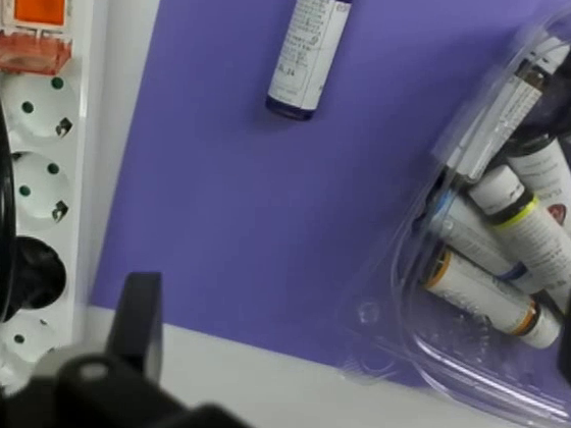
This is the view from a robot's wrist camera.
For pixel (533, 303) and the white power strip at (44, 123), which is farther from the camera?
pixel (533, 303)
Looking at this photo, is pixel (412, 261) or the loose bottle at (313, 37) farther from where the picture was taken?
pixel (412, 261)
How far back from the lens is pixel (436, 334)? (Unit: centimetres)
41.4
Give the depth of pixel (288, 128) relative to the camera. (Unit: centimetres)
37.4
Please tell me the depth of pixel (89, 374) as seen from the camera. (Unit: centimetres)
11.1
